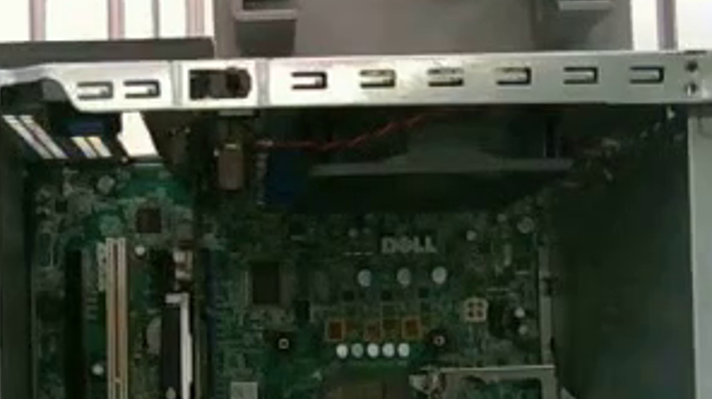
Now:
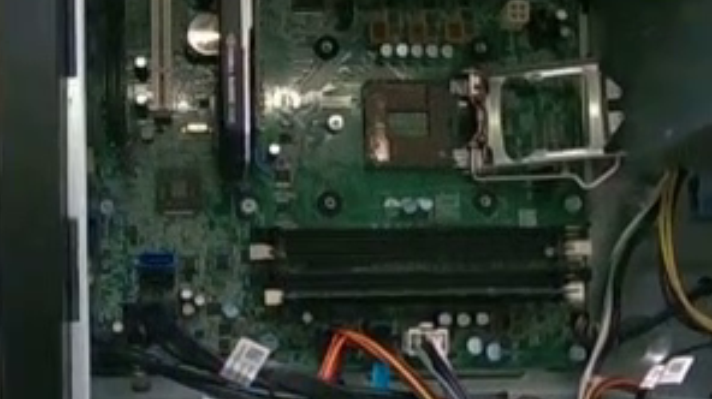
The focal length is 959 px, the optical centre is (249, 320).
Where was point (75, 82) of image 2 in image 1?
out of view
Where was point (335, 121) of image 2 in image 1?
out of view
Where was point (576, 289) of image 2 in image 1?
out of view
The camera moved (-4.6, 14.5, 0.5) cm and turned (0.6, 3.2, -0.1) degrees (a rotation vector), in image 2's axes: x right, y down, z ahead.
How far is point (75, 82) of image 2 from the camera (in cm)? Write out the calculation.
Same point in image 1: out of view, so can't triangulate
Estimated depth ~ 29.8 cm
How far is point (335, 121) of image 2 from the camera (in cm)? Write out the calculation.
Same point in image 1: out of view, so can't triangulate
Estimated depth ~ 44.9 cm
